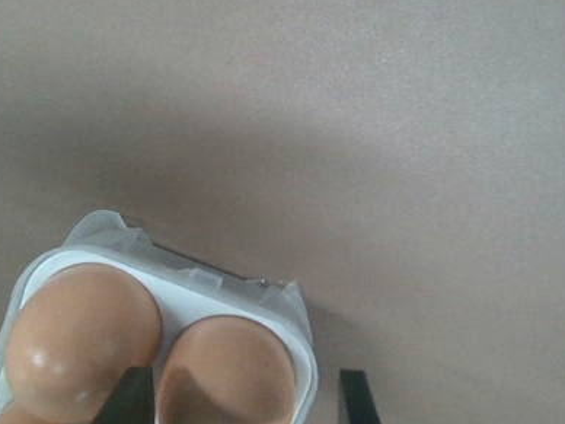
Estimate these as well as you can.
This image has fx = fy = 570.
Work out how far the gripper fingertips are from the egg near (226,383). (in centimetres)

That's about 1.2 centimetres.

